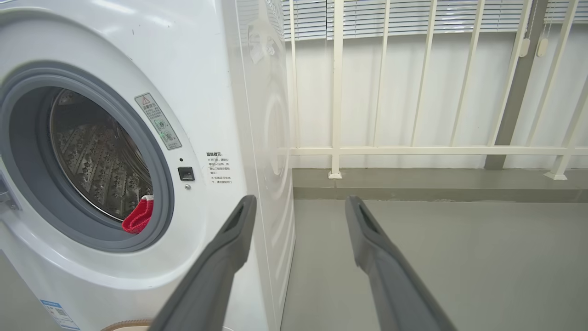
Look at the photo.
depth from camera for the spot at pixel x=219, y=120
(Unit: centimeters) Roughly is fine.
About 28 centimeters.
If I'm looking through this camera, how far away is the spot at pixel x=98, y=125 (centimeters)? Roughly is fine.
Depth: 59 centimeters.
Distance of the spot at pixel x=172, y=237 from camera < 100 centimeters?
yep
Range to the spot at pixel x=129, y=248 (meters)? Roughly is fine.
The spot at pixel x=129, y=248 sits about 0.41 meters away.
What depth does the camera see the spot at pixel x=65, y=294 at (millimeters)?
474 millimeters.
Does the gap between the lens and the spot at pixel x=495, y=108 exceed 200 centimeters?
nope
